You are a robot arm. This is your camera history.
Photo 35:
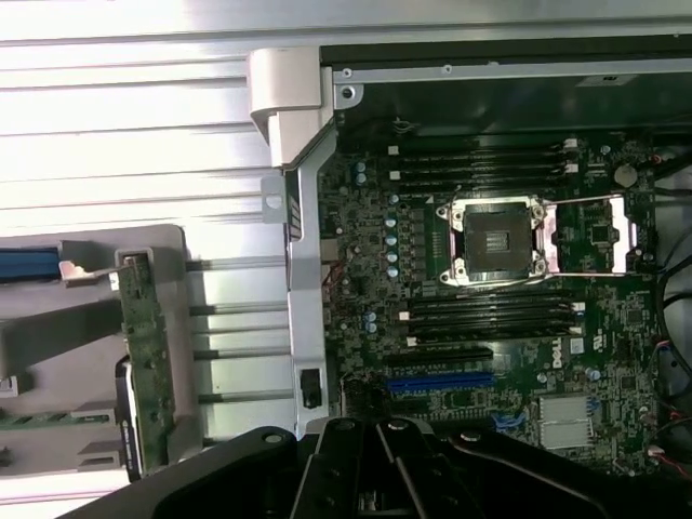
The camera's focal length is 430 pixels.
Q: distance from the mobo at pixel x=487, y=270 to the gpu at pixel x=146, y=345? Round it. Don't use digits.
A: twenty-eight centimetres
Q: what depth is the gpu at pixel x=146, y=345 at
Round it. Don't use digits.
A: thirty-one centimetres
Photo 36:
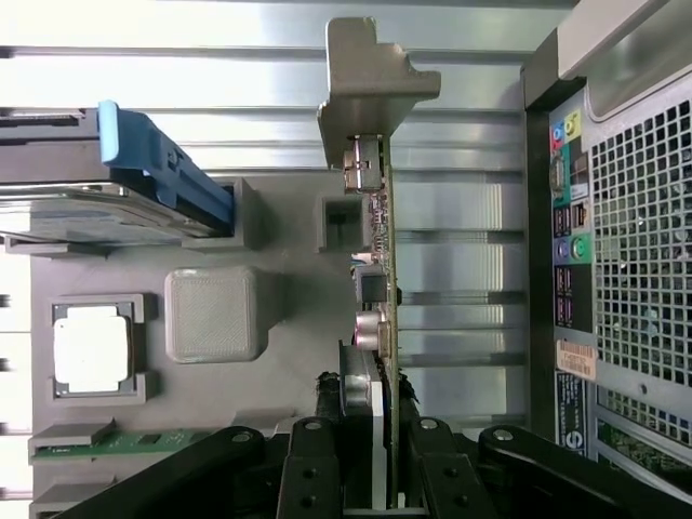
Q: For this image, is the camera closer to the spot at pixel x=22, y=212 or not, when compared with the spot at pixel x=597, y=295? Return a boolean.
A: true
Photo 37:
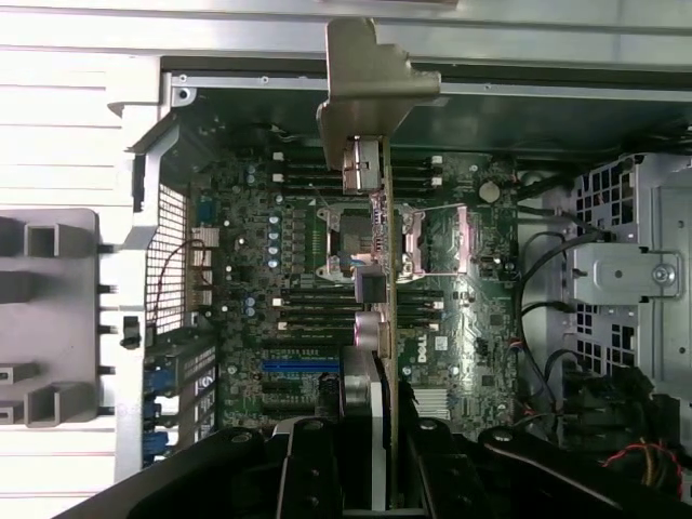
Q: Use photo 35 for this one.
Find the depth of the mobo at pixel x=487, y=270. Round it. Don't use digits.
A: thirty-six centimetres
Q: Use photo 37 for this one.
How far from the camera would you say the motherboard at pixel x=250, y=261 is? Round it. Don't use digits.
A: forty centimetres
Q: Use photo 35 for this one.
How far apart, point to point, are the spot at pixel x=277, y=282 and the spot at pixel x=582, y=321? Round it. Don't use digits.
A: twenty-seven centimetres
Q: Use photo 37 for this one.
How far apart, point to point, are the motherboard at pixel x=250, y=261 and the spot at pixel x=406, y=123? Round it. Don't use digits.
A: nineteen centimetres
